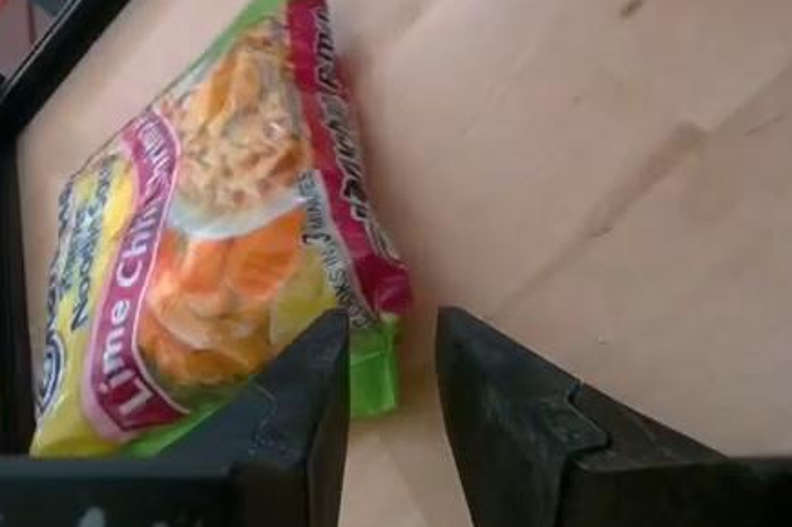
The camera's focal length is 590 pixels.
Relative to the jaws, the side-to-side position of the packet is 35 mm to the left.
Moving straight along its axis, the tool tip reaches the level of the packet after 23 mm.
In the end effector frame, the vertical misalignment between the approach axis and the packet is 12 mm up.
